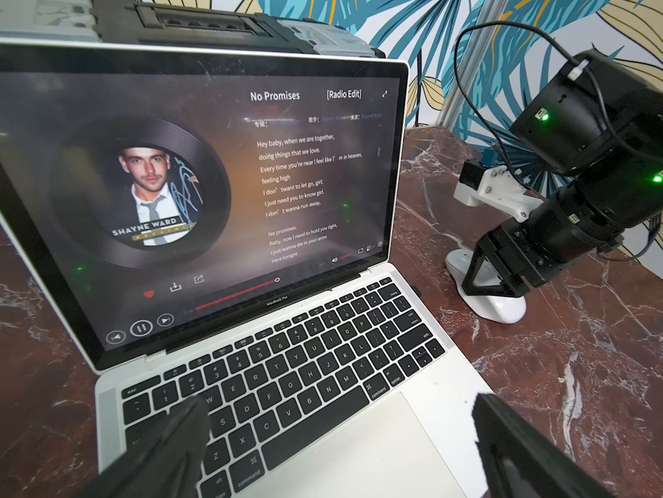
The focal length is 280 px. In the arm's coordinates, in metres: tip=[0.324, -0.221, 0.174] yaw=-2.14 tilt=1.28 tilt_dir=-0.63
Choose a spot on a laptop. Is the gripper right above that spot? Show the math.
Laptop: at (187, 180)
Where the gripper would land: (296, 485)
Gap right in the image ~ -0.106 m
Gap up in the image ~ 0.140 m
Image right, in the arm's axes = (cos(yaw), sin(yaw)) = (cos(-2.14), sin(-2.14)) = (-0.539, -0.842)
Image up, in the arm's axes = (-sin(yaw), cos(yaw)) = (0.842, -0.539)
Move = gap right * image right + gap up * image up = -0.106 * (-0.539, -0.842) + 0.140 * (0.842, -0.539) = (0.175, 0.014) m
New position = tip + move = (0.324, -0.221) + (0.175, 0.014) = (0.499, -0.207) m
Distance to move = sqrt(0.175**2 + 0.014**2) = 0.176 m
Lined up (within 0.02 m)? 0.176 >= 0.02, so no
